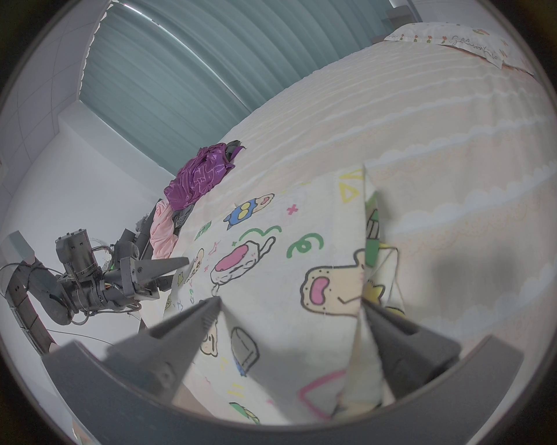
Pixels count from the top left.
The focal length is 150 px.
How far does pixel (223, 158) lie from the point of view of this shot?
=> ~45.0 cm
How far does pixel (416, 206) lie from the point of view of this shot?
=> ~9.0 cm
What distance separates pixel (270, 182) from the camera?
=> ~23.7 cm
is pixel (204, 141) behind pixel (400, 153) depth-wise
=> Yep
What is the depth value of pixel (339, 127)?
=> ~20.1 cm
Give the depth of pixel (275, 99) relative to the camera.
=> ~79.3 cm
